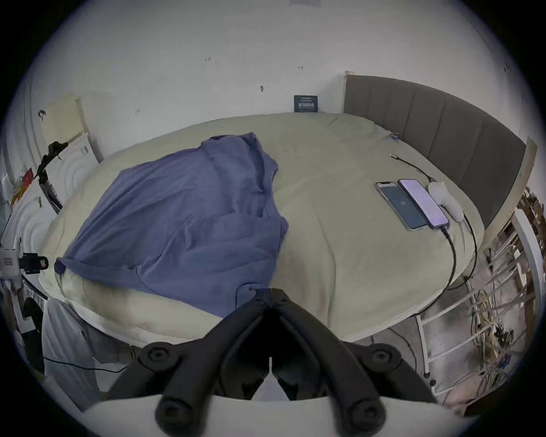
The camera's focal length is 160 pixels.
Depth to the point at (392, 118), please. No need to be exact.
50 cm or so.
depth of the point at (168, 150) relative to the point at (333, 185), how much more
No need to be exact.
Around 23 cm deeper.
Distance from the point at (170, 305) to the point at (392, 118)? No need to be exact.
Around 95 cm, point to point.
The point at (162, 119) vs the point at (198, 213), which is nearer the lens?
The closer one is the point at (198, 213).
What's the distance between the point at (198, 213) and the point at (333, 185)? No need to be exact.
They're about 28 cm apart.
